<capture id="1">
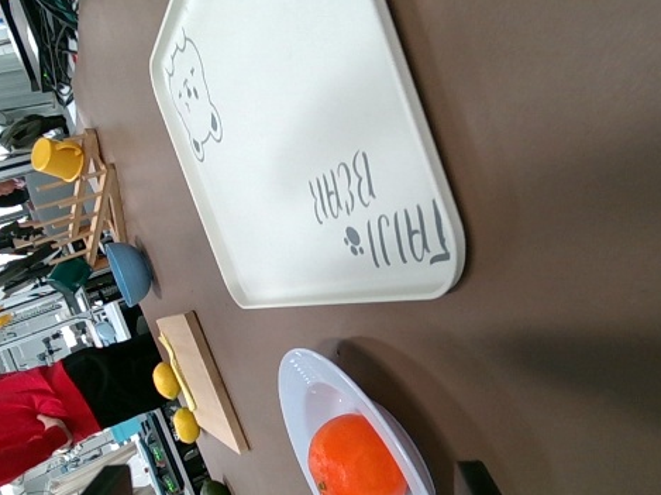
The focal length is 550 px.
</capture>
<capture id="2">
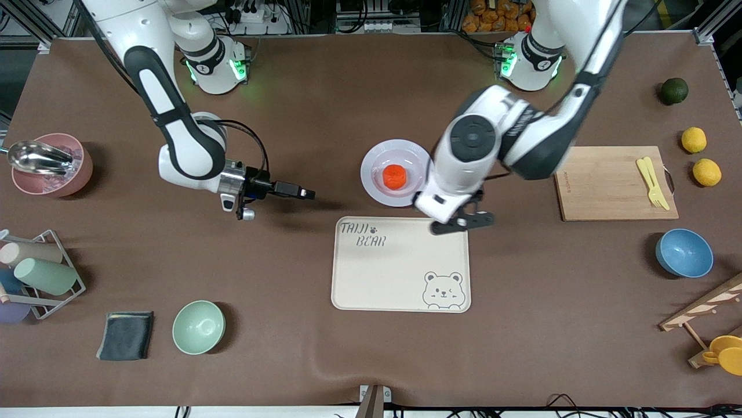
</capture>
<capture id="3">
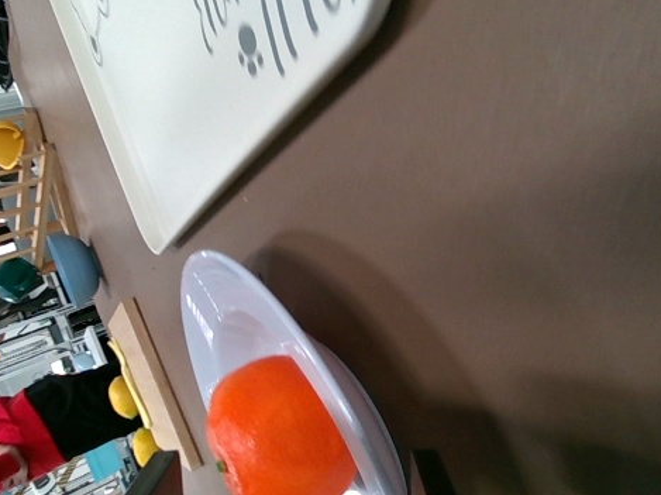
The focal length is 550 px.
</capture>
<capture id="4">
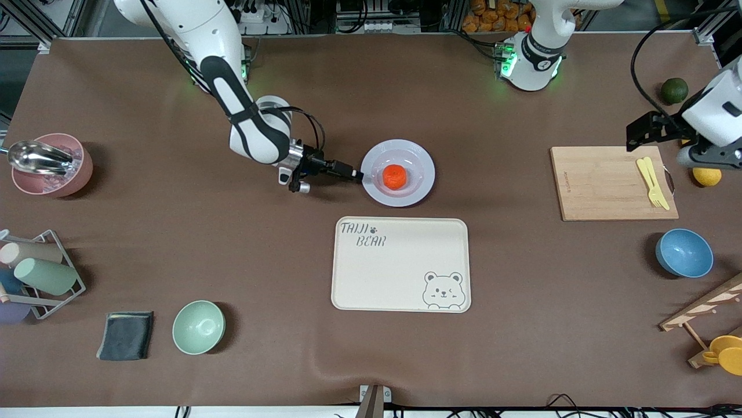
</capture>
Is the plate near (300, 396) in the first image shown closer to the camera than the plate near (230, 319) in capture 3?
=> No.
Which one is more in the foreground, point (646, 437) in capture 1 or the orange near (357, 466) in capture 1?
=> Point (646, 437) in capture 1.
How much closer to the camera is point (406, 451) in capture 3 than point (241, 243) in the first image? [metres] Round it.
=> 0.31 metres.
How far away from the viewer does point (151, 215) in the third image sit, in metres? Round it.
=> 0.44 metres.
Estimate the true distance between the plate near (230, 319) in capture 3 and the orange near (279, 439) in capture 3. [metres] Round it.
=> 0.08 metres.
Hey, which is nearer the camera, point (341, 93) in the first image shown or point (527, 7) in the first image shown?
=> Point (527, 7) in the first image shown.
